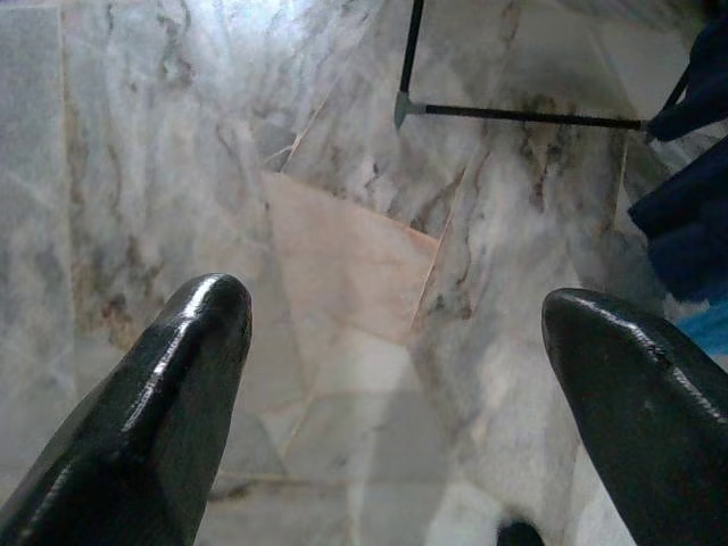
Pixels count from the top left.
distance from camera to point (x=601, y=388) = 81 mm
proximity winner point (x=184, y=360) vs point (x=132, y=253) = Point (x=184, y=360)
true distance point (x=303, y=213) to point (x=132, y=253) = 267 mm
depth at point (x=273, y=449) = 630 mm
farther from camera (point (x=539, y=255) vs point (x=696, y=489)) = Point (x=539, y=255)
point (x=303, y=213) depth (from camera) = 767 mm
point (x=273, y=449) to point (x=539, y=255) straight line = 540 mm
